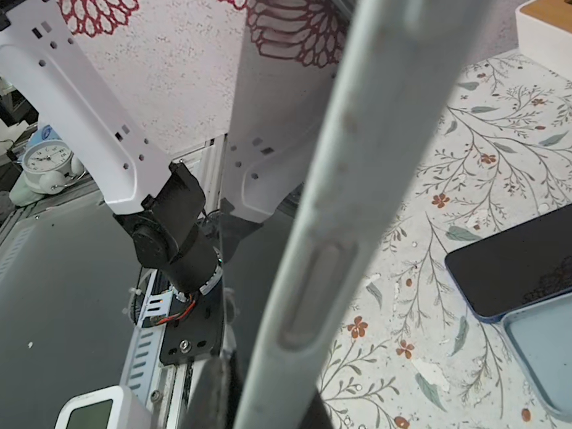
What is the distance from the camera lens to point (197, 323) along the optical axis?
0.472 metres

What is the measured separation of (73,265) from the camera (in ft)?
2.144

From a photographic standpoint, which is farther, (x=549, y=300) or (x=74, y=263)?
(x=74, y=263)

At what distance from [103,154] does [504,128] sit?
1.475 ft

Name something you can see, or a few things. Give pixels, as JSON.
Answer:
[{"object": "phone case", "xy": [375, 76]}]

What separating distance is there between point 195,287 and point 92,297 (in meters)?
0.194

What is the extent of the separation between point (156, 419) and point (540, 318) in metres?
0.348

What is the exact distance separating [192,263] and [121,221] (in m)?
0.092

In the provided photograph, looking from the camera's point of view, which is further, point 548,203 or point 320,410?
point 548,203

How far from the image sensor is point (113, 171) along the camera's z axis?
37.6 cm

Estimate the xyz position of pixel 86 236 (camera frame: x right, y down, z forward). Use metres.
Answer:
(-0.344, 0.032, 0.701)

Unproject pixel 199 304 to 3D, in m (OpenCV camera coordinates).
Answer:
(-0.101, 0.092, 0.488)

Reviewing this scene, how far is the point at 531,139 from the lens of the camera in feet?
1.557

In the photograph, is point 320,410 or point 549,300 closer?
point 320,410

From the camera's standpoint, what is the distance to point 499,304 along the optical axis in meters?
0.367

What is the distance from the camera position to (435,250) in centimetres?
43.1

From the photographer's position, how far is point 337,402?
37.4cm

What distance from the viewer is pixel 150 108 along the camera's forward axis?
2.341 feet
